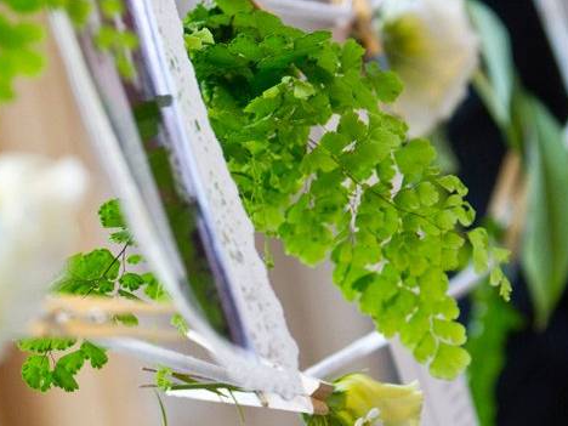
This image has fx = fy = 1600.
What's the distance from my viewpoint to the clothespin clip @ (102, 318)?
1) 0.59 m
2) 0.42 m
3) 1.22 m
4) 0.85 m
1
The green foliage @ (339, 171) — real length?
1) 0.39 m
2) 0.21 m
2
